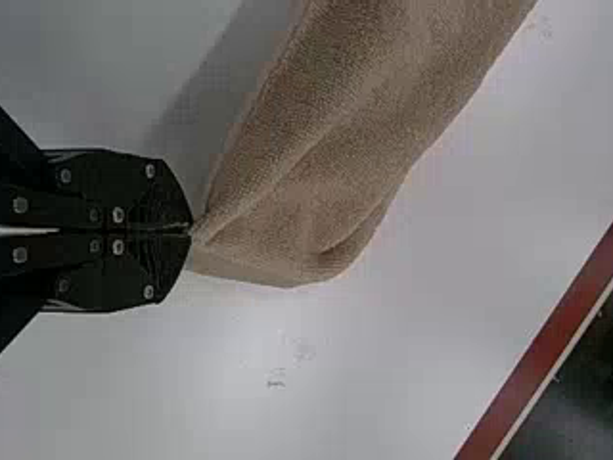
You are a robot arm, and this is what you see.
Operator: At what distance from the camera does the spot at pixel (476, 292) appear?
A. 3.3 in
B. 1.5 in
C. 15.5 in
D. 7.2 in
Robot: C.
Operator: the camera and the spot at pixel (581, 223) more than 8 in apart?
A. No
B. Yes
Robot: B.
Operator: What depth would a depth sensor at the camera report for the spot at pixel (85, 424)?
A. 9.9 in
B. 18.3 in
Robot: A.
Operator: Identify the one closer to the camera: the spot at pixel (148, 131) or the spot at pixel (384, 432).
A. the spot at pixel (384, 432)
B. the spot at pixel (148, 131)
Robot: B.
Operator: What's the distance between the spot at pixel (384, 432) and the spot at pixel (397, 403)?
A. 3.3 in
B. 2.1 in
C. 1.3 in
Robot: C.
Operator: Which sits further from the lens, the spot at pixel (353, 230) or the spot at pixel (397, 403)?
A. the spot at pixel (397, 403)
B. the spot at pixel (353, 230)
Robot: A.
